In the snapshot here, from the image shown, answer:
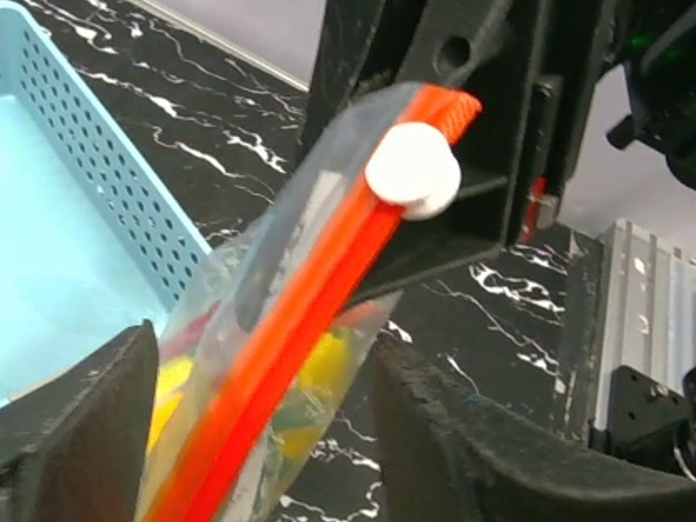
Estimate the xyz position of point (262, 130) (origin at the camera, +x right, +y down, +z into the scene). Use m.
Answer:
(-0.079, -0.120, 0.599)

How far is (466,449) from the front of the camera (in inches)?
3.30

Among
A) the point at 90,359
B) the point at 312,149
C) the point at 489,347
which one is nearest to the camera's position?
the point at 90,359

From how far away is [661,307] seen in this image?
2.185 ft

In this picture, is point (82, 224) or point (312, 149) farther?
point (82, 224)

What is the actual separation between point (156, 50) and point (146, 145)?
128mm

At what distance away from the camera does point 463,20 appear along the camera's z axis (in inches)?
6.14

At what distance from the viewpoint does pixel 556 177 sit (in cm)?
19.7

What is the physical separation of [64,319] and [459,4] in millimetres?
351

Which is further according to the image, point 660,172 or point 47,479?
point 660,172

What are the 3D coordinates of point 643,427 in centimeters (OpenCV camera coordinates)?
(23.7, 13.5, 55.7)

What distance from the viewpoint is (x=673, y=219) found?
70.3cm

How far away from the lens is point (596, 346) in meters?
0.61

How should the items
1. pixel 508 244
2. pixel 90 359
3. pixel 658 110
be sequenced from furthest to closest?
pixel 658 110
pixel 508 244
pixel 90 359

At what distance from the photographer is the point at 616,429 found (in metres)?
0.55

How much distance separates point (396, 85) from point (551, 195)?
73 mm

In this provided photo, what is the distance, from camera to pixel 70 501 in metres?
0.09

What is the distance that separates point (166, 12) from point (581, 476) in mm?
703

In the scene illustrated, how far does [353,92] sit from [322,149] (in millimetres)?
21

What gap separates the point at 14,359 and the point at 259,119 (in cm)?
31.8

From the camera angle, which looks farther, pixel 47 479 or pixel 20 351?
pixel 20 351

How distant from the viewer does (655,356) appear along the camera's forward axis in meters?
0.63

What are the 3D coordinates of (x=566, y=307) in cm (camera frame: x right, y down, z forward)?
(19.7, 4.3, 62.4)
